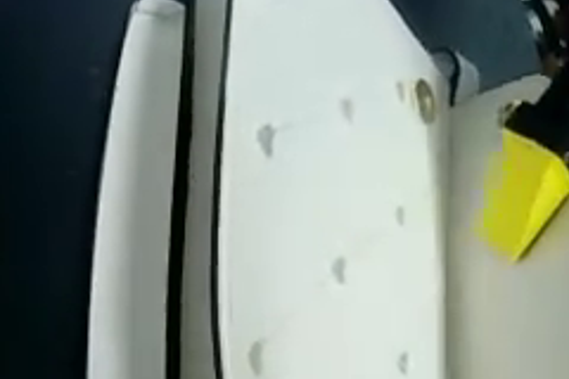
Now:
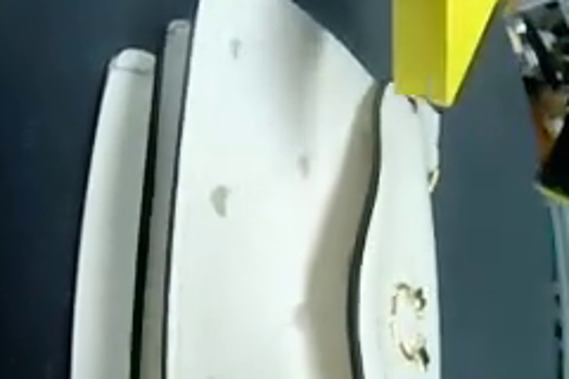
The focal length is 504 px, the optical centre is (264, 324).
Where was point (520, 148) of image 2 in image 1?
hidden
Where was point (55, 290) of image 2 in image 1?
[80, 228]
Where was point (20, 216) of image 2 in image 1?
[42, 149]
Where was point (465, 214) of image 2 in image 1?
hidden
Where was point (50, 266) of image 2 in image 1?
[75, 202]
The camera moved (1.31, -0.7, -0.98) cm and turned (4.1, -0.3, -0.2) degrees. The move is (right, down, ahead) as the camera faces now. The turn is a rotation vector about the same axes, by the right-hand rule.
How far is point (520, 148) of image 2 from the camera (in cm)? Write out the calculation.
Match in image 1: hidden, so can't triangulate
Estimated depth: about 46.6 cm
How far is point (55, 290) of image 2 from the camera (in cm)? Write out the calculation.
Match in image 1: (80, 228)
Lens distortion: too large to triangulate
Estimated depth: about 14.3 cm
